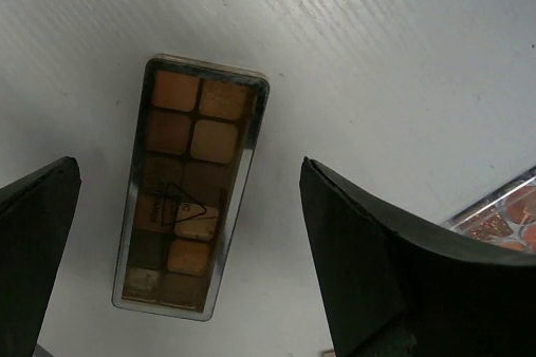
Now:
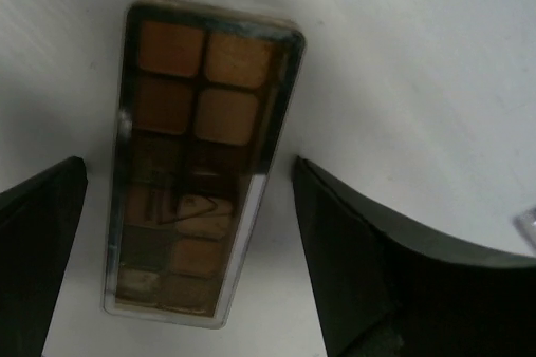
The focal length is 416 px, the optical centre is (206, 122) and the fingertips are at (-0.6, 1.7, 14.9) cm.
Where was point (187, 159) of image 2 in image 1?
[185, 174]
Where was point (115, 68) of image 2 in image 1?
[135, 104]
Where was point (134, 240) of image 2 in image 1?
[141, 241]
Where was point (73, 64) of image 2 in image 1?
[104, 101]
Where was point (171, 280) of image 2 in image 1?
[169, 278]
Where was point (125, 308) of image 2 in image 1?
[129, 303]
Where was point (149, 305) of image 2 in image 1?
[149, 301]
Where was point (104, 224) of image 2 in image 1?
[118, 226]
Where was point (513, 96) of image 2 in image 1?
[422, 129]
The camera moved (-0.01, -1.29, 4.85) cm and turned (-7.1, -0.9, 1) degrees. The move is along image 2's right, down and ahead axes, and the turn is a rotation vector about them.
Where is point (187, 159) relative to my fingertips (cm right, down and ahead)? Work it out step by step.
Match in image 1: (185, 174)
Lens distortion: small
With the camera's turn undone = (185, 174) rotated by (7.1, 0.9, -1) degrees = (192, 122)
Parallax in y = 122 − 159 = -37 px
Pixels from centre = 122 − 122 = 0 px
Depth = (focal length × move down − pixels from centre × move ahead) ÷ parallax = (416 × (-1.29) − 0 × 4.85) ÷ (-37) = (-536.64 − 0) ÷ (-37) = -536.64 ÷ (-37) = 14.5 cm
Right of the camera = (x − centre x) × depth ÷ focal length = (187 − 206) × 14.5 ÷ 416 = -0.7 cm
Down from the camera = (y − centre y) × depth ÷ focal length = (159 − 122) × 14.5 ÷ 416 = 1.3 cm
From the fingertips = (right, down, depth) − fingertips = (-0.7, 1.3, 14.5) − (-0.6, 1.7, 14.9) = (-0.1, -0.4, -0.4) cm
Would the fingertips close on that exact spot? yes
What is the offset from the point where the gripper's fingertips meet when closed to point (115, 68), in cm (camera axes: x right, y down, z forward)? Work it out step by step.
Match in image 1: (135, 104)
Lens distortion: small
With the camera's turn undone = (135, 104) rotated by (7.1, 0.9, -1) degrees = (140, 53)
Parallax in x = 140 − 115 = 25 px
Pixels from centre = 140 − 206 = -66 px
Depth = (focal length × move right − pixels from centre × move ahead) ÷ parallax = (416 × (-0.01) − (-66) × 4.85) ÷ 25 = (-4.16 − (-320.1)) ÷ 25 = 315.94 ÷ 25 = 12.6 cm
Right of the camera = (x − centre x) × depth ÷ focal length = (115 − 206) × 12.6 ÷ 416 = -2.8 cm
Down from the camera = (y − centre y) × depth ÷ focal length = (68 − 122) × 12.6 ÷ 416 = -1.6 cm
From the fingertips = (right, down, depth) − fingertips = (-2.8, -1.6, 12.6) − (-0.6, 1.7, 14.9) = (-2.2, -3.3, -2.3) cm
Would the fingertips close on that exact spot? no
